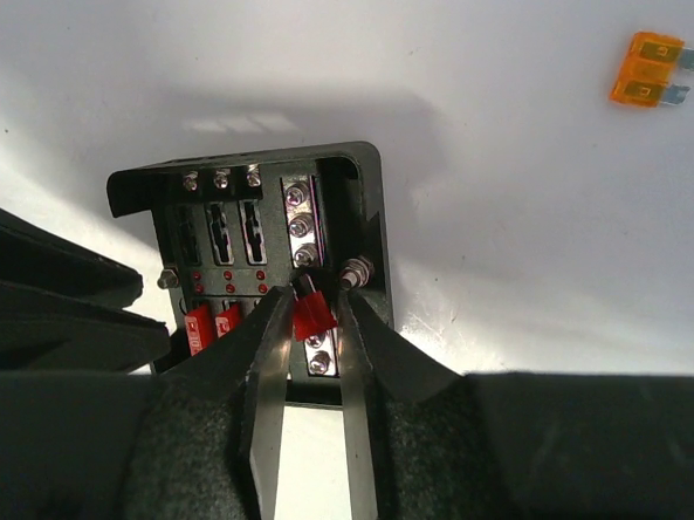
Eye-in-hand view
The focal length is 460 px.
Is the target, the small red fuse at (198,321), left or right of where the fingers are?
left

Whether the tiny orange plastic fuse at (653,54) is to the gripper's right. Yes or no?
yes

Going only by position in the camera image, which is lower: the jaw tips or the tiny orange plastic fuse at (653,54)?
the jaw tips

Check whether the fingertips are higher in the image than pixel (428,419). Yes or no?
yes

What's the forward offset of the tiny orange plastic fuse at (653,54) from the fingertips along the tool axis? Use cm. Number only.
3.7

